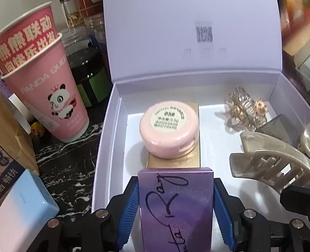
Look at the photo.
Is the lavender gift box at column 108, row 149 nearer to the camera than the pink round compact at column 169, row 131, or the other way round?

the pink round compact

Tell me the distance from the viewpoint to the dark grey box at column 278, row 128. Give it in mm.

146 mm

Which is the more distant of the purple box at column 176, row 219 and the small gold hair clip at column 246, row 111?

the small gold hair clip

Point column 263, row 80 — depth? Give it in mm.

188 mm

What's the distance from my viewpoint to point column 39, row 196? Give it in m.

0.141 m

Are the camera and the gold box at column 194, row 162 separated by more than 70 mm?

yes

